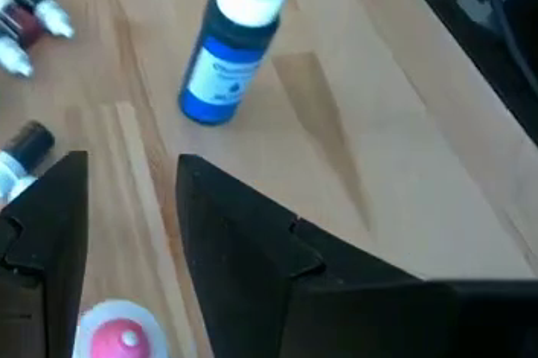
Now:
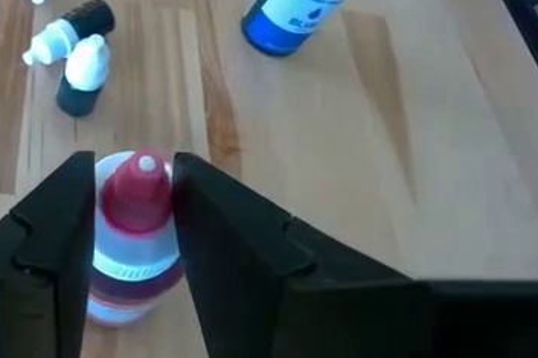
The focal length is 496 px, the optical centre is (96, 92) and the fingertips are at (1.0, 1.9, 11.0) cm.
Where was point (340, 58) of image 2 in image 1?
[277, 108]
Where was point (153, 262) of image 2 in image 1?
out of view
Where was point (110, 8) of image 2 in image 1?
[47, 129]
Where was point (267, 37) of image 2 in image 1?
[201, 111]
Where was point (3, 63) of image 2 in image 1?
out of view
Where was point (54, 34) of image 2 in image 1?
out of view
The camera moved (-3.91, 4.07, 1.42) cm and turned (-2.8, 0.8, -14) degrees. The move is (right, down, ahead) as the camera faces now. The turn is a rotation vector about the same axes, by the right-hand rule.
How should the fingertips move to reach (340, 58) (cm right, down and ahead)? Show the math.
Match in image 1: (277, 108)
Lens distortion: small
Corrected for the turn = (277, 108) rotated by (2.8, -0.8, 14) degrees = (263, 126)
Shift in x = 263 - 340 = -77 px
Pixels from centre = 263 - 96 = 167 px
Depth = (focal length * move right - pixels from centre * move ahead) / shift = (496 * (-3.91) - 167 * 1.42) / (-77) = (-1939.36 - 237.14) / (-77) = -2176.5 / (-77) = 28.3 cm
Right of the camera = (x - centre x) * depth / focal length = (340 - 96) * 28.3 / 496 = 13.9 cm
Down from the camera = (y - centre y) * depth / focal length = (58 - 92) * 28.3 / 496 = -1.9 cm
From the fingertips = (right, down, depth) - fingertips = (13.9, -1.9, 28.3) - (1.0, 1.9, 11.0) = (12.9, -3.8, 17.3) cm
Between the fingers? no
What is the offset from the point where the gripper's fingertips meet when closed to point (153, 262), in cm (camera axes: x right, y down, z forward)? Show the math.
Match in image 1: out of view, so can't triangulate
Estimated depth ≈ 10.9 cm
Right of the camera = (x - centre x) * depth / focal length = (153 - 96) * 10.9 / 496 = 1.3 cm
Down from the camera = (y - centre y) * depth / focal length = (262 - 92) * 10.9 / 496 = 3.7 cm
From the fingertips = (right, down, depth) - fingertips = (1.3, 3.7, 10.9) - (1.0, 1.9, 11.0) = (0.3, 1.8, -0.1) cm
Between the fingers? maybe
